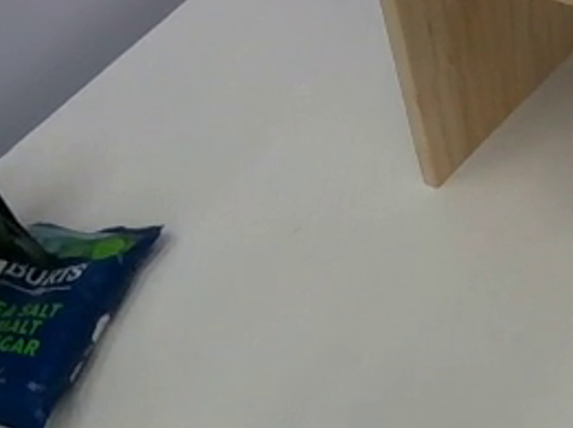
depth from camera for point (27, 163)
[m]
0.834m
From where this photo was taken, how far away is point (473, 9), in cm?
59.6cm
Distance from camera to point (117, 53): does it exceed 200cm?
no
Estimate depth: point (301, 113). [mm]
762mm
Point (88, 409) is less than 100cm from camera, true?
yes
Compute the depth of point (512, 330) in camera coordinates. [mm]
556mm
